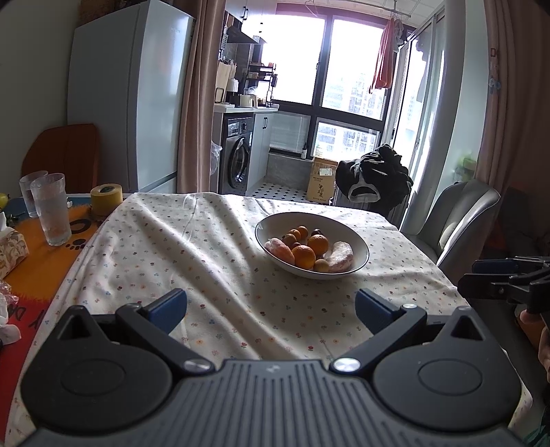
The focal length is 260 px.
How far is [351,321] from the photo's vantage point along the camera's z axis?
333 millimetres

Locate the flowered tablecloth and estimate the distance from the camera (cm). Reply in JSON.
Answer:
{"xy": [193, 261], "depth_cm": 38.4}

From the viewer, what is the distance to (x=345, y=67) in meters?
2.35

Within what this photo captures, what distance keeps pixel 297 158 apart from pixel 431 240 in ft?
6.37

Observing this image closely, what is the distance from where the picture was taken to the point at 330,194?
103.20 inches

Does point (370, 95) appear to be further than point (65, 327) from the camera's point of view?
Yes

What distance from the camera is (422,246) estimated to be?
1.23 m

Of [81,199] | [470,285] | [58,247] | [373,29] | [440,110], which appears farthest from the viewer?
[373,29]

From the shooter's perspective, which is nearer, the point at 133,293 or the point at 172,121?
the point at 133,293

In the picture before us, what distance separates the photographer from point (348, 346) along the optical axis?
0.29 meters

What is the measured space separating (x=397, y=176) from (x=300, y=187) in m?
1.77

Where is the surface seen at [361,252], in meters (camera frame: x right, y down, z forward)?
(0.165, 0.043, 0.446)

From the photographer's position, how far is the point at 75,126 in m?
0.85

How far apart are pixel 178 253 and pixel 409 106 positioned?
90.50 inches

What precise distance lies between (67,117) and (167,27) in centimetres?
67.4

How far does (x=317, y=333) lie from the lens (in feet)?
1.02

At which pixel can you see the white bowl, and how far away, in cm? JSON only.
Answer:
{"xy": [361, 246], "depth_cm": 46.0}

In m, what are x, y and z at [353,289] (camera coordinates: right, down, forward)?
(0.136, 0.099, 0.397)

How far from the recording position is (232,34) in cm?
164.4
